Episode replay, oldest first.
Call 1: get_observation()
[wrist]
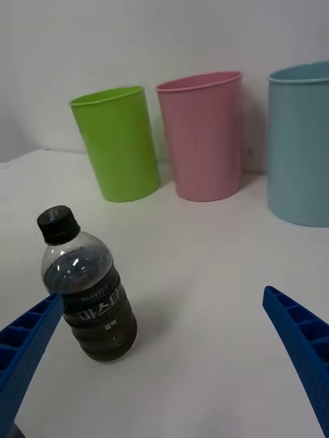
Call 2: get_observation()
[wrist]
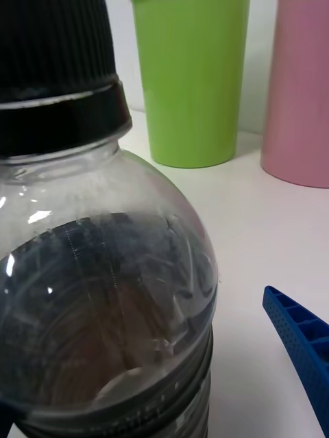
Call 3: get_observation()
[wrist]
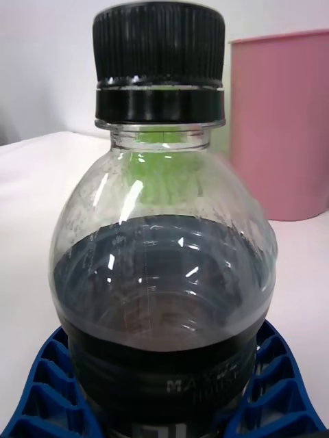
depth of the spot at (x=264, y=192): 0.36 m
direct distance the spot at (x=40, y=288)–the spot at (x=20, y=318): 0.04 m
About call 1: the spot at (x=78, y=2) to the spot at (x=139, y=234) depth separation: 0.15 m
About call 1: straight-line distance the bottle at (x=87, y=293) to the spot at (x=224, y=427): 0.17 m
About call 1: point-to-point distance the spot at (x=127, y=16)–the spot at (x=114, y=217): 0.45 m
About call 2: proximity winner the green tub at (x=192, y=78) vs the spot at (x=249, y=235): the spot at (x=249, y=235)
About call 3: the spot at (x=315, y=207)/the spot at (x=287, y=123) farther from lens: the spot at (x=315, y=207)
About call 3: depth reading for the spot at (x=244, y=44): 0.30 m
